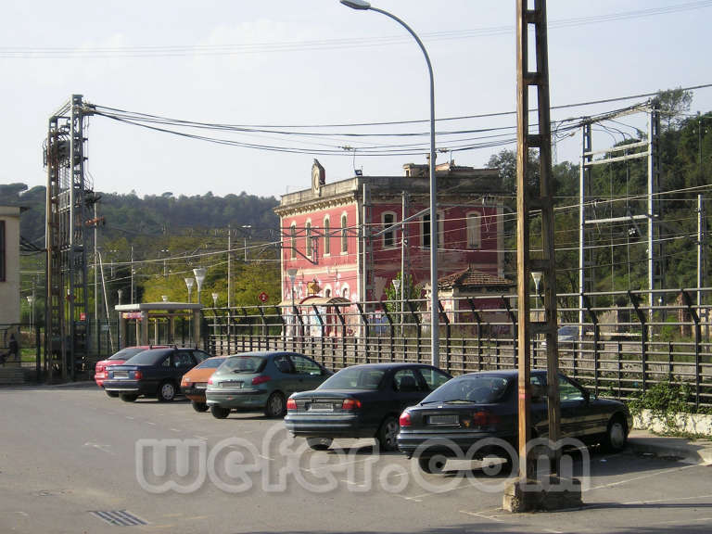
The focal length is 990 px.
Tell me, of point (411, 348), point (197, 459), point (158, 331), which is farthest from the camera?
point (158, 331)

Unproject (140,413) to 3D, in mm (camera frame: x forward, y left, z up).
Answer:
(24781, 5376, -3665)

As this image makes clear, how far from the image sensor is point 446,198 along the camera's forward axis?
67875 millimetres

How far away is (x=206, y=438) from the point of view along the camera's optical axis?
1891 cm

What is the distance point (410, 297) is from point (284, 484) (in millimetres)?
41223

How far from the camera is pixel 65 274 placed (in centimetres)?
4359

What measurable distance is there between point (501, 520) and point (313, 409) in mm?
6125

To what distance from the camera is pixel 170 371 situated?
28719mm

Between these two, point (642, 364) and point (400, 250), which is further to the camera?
point (400, 250)

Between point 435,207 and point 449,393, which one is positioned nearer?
point 449,393

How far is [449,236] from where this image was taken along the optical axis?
6844 cm

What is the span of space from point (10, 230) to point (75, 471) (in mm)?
36228

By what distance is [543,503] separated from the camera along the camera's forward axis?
11219 mm

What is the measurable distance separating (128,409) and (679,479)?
16.7 metres

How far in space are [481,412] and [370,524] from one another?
339 cm

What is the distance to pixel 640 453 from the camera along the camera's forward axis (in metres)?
15.9

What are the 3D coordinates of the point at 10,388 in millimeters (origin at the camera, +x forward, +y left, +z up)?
(38062, 13228, -4670)

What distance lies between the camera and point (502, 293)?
171ft

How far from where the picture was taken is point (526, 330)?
11.7 metres

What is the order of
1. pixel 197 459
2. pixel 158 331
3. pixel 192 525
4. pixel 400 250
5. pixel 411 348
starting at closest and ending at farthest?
pixel 192 525 → pixel 197 459 → pixel 411 348 → pixel 158 331 → pixel 400 250

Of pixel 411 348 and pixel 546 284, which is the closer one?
pixel 546 284

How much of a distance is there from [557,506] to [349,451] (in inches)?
238

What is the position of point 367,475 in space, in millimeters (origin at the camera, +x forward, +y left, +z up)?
(14180, -165, -2970)
